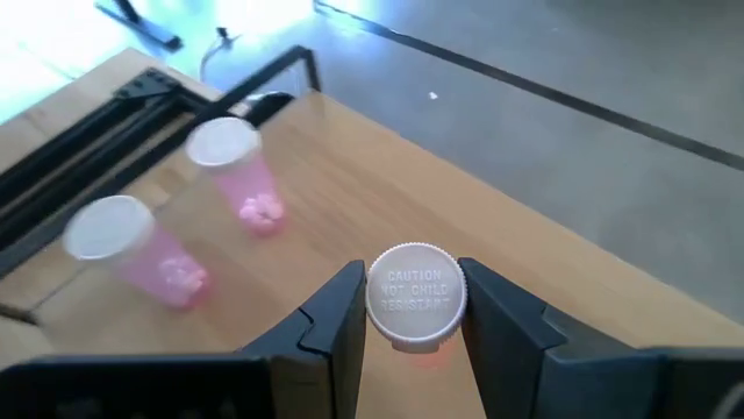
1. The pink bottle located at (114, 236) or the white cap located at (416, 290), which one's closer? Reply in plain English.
Out of the white cap located at (416, 290) and the pink bottle located at (114, 236), closest to the camera is the white cap.
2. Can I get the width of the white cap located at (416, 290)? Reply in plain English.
A grasp on the white cap located at (416, 290) requires a jaw opening of about 25mm.
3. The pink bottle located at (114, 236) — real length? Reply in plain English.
From one end to the other, the pink bottle located at (114, 236) is roughly 63mm.
